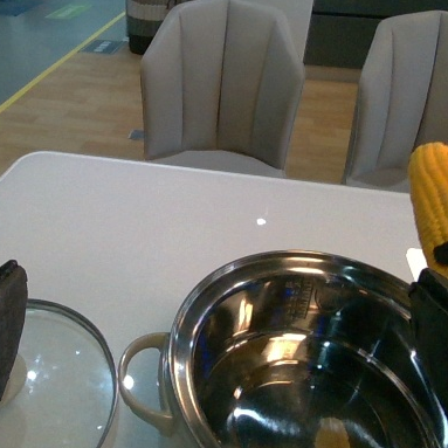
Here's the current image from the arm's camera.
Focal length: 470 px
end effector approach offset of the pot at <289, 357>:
214 mm
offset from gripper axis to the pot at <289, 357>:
99 mm right, 286 mm down
